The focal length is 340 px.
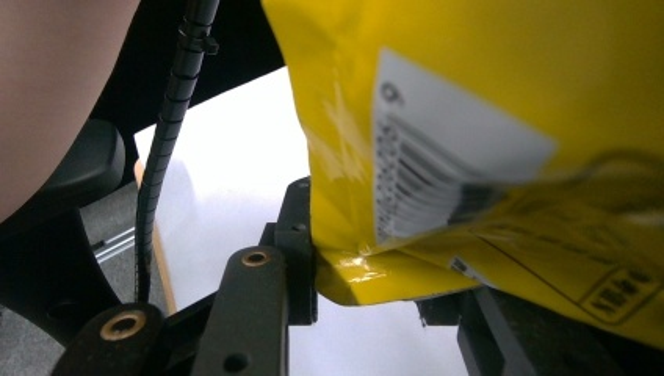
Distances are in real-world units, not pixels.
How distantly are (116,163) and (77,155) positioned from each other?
0.023 meters

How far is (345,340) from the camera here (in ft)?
0.616

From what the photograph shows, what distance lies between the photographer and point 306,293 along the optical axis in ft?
0.257

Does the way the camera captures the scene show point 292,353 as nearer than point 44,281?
Yes

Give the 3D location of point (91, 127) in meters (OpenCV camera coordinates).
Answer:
(-0.171, -0.043, 0.241)

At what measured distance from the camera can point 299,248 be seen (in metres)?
0.081

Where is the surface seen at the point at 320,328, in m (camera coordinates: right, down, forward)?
(-0.006, 0.081, 0.195)

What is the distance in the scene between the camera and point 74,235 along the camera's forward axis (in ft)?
0.827

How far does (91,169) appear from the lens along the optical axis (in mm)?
212

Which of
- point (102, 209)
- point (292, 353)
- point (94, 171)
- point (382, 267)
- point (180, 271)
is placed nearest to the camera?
point (382, 267)

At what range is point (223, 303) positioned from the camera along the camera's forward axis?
0.061 m

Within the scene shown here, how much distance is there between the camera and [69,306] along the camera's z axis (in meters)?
0.279

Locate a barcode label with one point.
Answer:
(439,157)

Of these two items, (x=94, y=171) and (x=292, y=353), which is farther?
(x=94, y=171)

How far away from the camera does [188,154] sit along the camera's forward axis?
321mm

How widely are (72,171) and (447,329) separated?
24.0cm

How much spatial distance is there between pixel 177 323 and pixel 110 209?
1.399 m

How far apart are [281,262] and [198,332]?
0.022 metres
